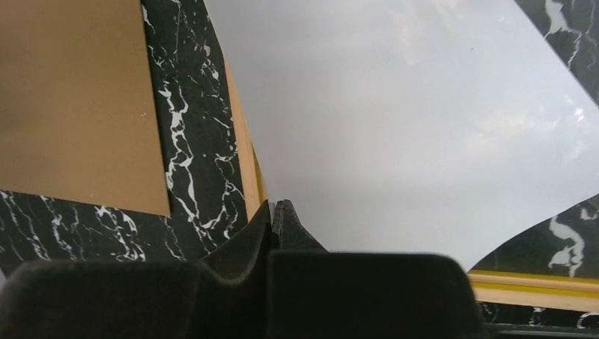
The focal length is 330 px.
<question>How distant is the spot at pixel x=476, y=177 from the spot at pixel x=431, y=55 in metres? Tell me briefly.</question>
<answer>They're about 0.107 meters apart.</answer>
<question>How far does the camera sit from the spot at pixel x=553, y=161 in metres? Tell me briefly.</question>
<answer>Maybe 0.258 meters.</answer>
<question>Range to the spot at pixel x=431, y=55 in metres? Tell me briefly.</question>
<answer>About 0.249 meters from the camera.</answer>
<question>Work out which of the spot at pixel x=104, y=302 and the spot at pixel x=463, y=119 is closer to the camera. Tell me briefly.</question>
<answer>That's the spot at pixel x=104, y=302.</answer>
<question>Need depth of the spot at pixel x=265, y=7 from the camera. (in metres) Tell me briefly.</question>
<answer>0.261 meters or so.</answer>
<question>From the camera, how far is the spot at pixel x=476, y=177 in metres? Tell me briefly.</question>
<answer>Roughly 0.273 meters.</answer>
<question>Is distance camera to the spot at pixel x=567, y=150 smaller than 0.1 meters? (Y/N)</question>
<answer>N</answer>
